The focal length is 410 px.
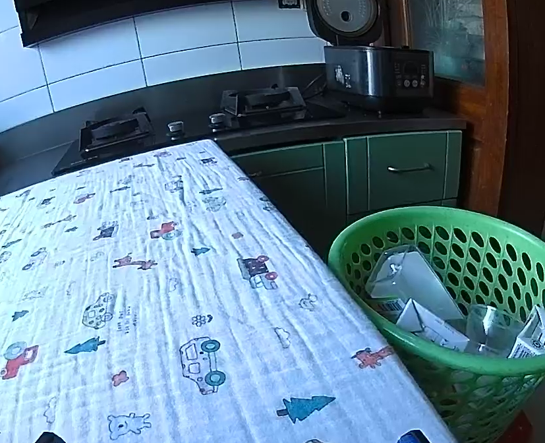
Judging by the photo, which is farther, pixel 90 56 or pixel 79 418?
pixel 90 56

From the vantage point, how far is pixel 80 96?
123.6cm

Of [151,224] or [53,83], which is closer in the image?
[151,224]

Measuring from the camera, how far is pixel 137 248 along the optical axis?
408 millimetres

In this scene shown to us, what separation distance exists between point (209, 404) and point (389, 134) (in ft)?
3.10

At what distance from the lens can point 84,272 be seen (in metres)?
0.37

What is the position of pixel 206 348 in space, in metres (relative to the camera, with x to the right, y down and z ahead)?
(-0.044, 0.084, 0.259)

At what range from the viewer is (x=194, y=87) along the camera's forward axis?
1337 mm

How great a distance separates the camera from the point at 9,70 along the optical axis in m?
1.11

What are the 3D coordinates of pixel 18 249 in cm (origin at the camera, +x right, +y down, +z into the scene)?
(-32.6, 2.1, 45.4)

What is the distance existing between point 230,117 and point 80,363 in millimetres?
957

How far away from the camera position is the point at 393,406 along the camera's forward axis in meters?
0.20

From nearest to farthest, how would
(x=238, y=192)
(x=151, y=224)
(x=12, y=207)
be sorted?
(x=151, y=224) < (x=238, y=192) < (x=12, y=207)

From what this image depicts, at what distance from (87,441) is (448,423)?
0.999ft

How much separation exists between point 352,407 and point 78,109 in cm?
133.7

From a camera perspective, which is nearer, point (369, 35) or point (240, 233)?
point (240, 233)

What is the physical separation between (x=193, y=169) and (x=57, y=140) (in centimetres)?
86.9

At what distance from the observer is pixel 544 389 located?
41.82 inches

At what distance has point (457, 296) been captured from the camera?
49.0 centimetres

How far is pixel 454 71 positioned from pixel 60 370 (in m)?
1.37

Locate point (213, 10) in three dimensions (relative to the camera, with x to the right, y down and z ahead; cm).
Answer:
(-17.7, -74.5, 126.3)

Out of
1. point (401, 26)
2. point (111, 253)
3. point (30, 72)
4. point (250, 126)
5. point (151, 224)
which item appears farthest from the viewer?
point (401, 26)

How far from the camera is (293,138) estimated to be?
968 millimetres
